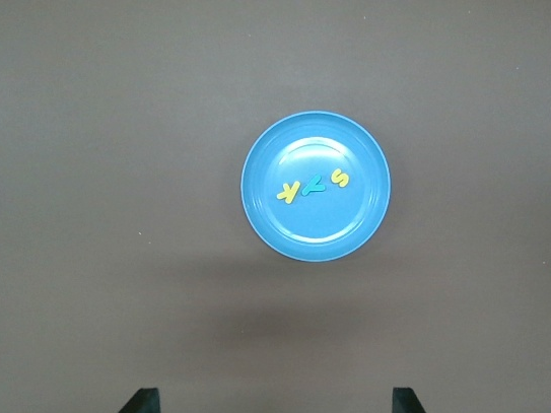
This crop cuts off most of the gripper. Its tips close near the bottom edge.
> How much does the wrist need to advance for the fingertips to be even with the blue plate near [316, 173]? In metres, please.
0.380 metres
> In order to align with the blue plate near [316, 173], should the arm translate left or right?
right
